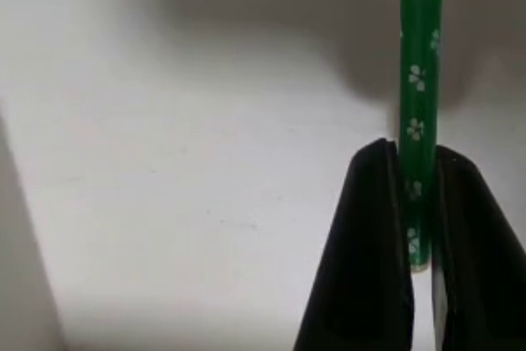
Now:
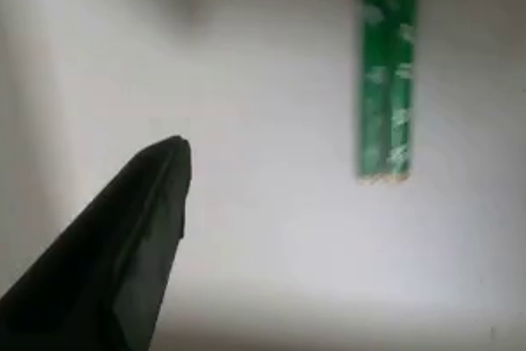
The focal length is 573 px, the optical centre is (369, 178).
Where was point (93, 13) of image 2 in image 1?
[45, 21]
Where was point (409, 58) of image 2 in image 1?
moved
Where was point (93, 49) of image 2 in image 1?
[47, 62]
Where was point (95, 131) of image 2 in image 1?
[54, 150]
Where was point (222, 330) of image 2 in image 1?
out of view
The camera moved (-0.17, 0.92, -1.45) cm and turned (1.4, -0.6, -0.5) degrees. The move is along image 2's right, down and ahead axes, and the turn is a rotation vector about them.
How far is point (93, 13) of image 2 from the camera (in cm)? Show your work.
In image 1: (45, 21)
Lens distortion: small
Corrected for the turn = (45, 21) rotated by (-1.4, 0.6, 0.5) degrees = (56, 34)
Disparity in x = 56 - 93 = -37 px
Pixels from centre = 56 - 369 = -313 px
Depth = (focal length * move right - pixels from centre * move ahead) / disparity = (573 * (-0.17) - (-313) * (-1.45)) / (-37) = (-97.41 - 453.85) / (-37) = -551.26 / (-37) = 14.9 cm
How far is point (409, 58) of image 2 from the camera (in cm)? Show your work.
In image 1: it moved, so can't triangulate
Depth ~ 14.7 cm
